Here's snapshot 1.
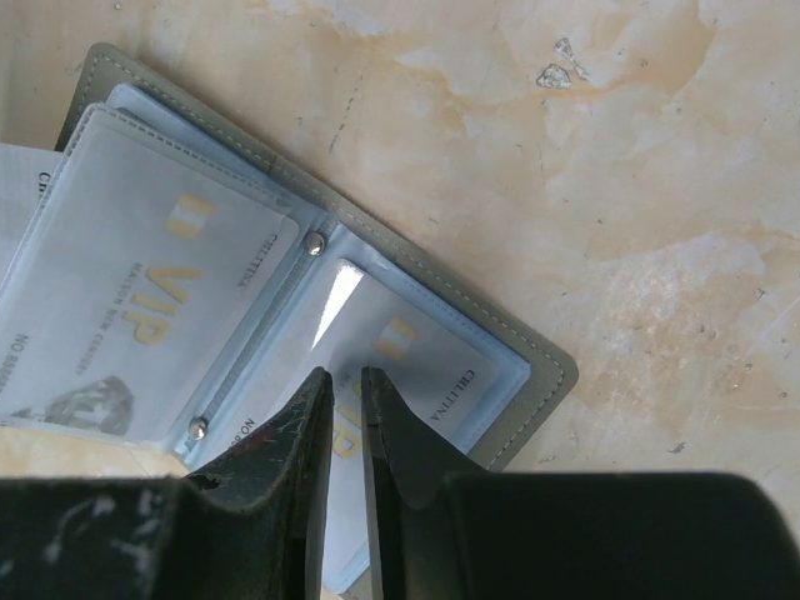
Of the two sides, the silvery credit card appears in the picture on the left.
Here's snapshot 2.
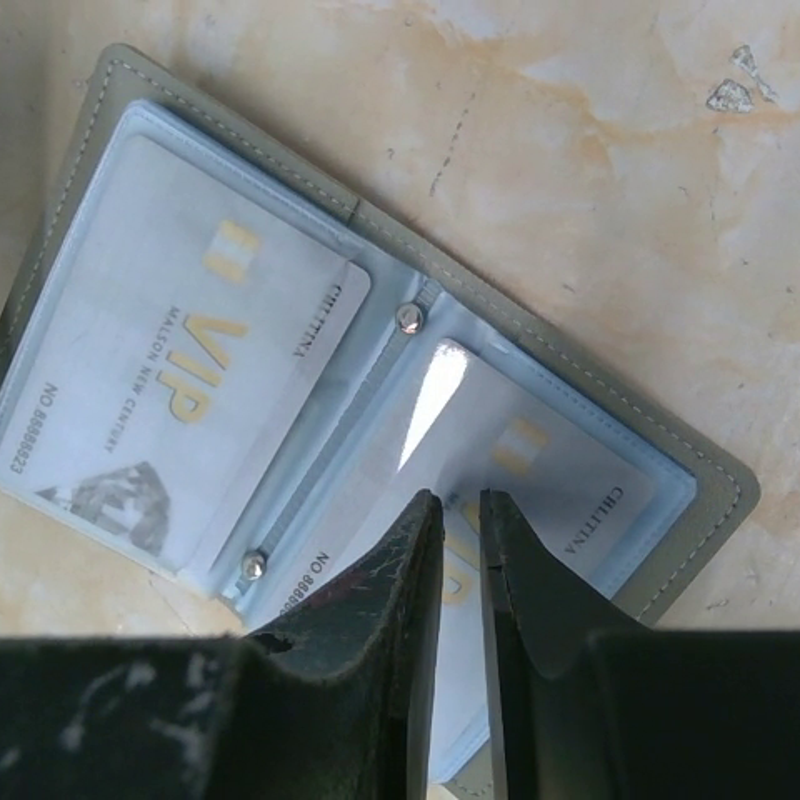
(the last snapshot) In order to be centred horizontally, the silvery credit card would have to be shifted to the right.
